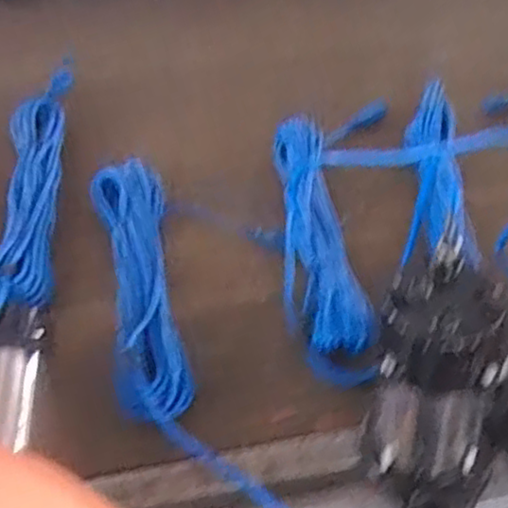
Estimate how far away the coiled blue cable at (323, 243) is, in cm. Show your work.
Edge pixels: (359, 110), (350, 387)
Real span ≈ 33.1 cm
Span in the image = √((359 − 350)² + (387 − 110)²) = 277 px
Focal length ≈ 690 px
Depth = focal length × real span / span in the image = 690 × 33.1 / 277 = 82.5 cm
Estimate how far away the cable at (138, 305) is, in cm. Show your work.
Edge pixels: (129, 158), (161, 416)
Real span ≈ 29.4 cm
Span in the image = √((161 − 129)² + (416 − 158)²) = 260 px
Depth = focal length × real span / span in the image = 690 × 29.4 / 260 = 78.0 cm
